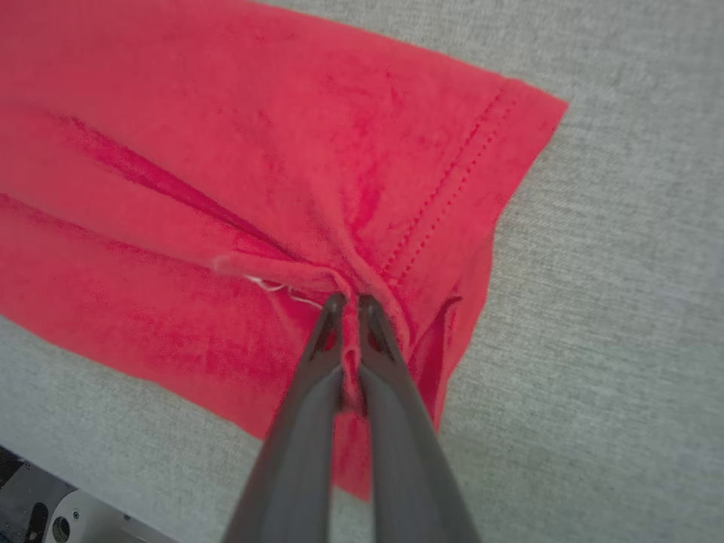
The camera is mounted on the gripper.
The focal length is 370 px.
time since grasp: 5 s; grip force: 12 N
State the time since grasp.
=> 5 s
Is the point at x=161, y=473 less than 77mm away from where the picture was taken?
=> No.
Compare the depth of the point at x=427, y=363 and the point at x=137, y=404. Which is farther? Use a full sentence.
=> Ranking the point at x=427, y=363 and the point at x=137, y=404 by depth, the farther comes out as the point at x=137, y=404.
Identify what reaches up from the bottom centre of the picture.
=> It is a pair of dark grey gripper fingers.
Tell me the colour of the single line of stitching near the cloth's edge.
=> There are two lines of stitching, both reddish.
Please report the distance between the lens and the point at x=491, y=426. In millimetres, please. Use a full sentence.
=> The estimated depth of the point at x=491, y=426 from the camera is 117mm.
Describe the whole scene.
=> A soft red piece of fabric lies folded on a grey textured surface, with a fold of it between the tips of two dark gripper fingers. A loose pale thread shows near the fold, and part of a white and black mechanical-looking object is visible in the bottom left corner.
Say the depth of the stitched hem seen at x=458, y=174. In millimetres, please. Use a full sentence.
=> The stitched hem seen at x=458, y=174 sits 109mm from the camera.
